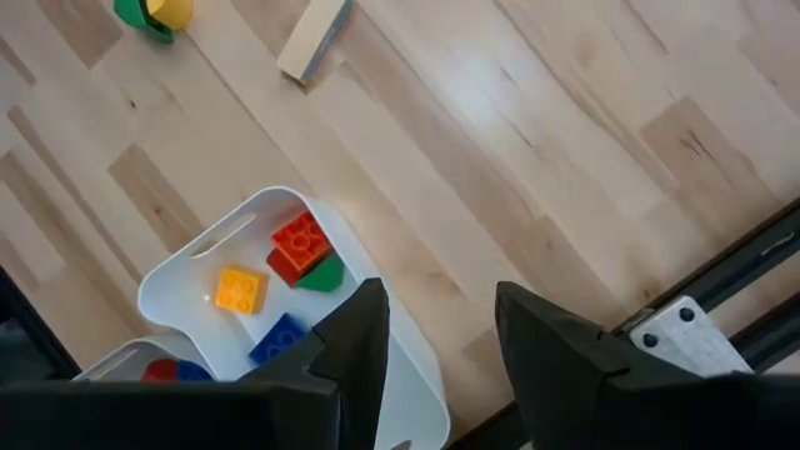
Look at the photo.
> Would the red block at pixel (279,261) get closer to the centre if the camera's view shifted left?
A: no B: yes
B: yes
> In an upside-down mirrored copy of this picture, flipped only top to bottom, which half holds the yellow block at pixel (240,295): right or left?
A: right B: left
B: left
